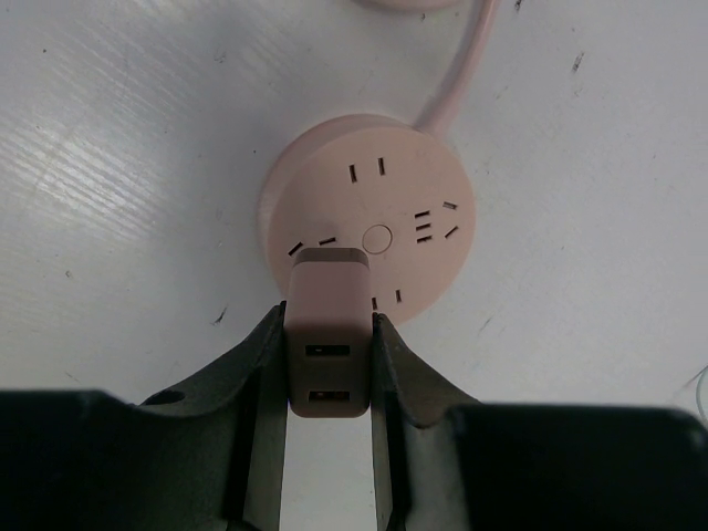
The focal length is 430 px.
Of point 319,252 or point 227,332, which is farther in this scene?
point 227,332

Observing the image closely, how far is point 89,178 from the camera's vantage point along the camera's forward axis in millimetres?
176

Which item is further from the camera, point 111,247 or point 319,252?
point 111,247

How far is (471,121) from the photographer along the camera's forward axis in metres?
0.21

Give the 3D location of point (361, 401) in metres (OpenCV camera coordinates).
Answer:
(0.003, 0.040, 0.132)

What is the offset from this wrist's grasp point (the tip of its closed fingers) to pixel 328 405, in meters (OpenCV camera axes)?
(-0.002, 0.024, -0.018)

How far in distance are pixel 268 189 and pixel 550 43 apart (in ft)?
0.51

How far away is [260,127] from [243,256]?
0.201 feet

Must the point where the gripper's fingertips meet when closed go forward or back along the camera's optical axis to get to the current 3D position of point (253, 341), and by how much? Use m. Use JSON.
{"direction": "back", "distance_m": 0.038}

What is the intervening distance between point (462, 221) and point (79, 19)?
0.568ft

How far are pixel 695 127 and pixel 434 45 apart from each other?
7.32 inches

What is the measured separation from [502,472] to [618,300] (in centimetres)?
33.6

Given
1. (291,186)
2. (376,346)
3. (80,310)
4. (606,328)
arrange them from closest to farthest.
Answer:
(376,346)
(291,186)
(80,310)
(606,328)

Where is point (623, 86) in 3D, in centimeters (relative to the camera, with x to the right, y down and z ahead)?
(14.7, -9.8, 23.2)

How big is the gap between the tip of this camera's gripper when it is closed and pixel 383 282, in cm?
6.3

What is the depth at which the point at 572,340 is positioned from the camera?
1.039 feet

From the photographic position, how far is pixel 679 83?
24.3cm

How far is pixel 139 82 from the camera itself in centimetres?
16.6

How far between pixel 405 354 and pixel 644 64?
23.3 cm

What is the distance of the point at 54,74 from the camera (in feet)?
0.52

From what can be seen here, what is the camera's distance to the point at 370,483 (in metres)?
0.32

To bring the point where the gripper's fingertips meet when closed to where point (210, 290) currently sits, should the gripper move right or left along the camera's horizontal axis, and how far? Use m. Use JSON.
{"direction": "left", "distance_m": 0.064}

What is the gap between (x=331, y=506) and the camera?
31.8 centimetres

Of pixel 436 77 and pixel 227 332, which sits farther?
pixel 227 332

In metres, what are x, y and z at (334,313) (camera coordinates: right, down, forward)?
(-0.005, 0.013, 0.123)

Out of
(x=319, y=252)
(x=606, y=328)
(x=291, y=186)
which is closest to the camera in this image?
(x=319, y=252)

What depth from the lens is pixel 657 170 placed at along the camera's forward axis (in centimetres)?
26.8
